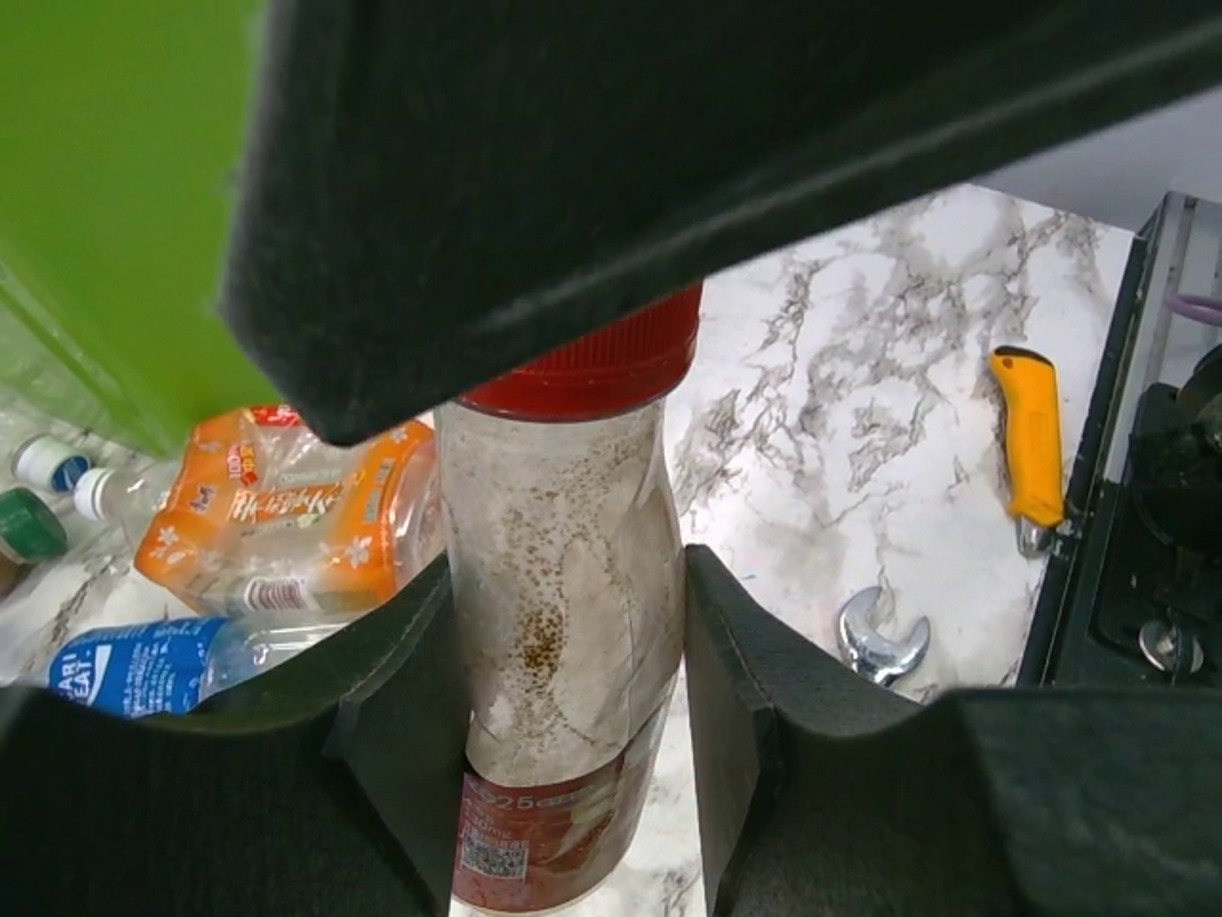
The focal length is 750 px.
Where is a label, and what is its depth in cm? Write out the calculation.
Position in the image: (142, 669)
Edges: (48, 678), (204, 665)
Size in the image = √((204 − 48)² + (678 − 665)²) = 157 px
Real size ≈ 6.8 cm
Depth = focal length × real size / size in the image = 750 × 6.8 / 157 = 32.5 cm
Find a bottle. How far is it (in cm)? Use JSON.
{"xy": [558, 505], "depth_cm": 10.0}
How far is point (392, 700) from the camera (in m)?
0.088
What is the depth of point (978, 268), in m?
0.557
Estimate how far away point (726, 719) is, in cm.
9.5
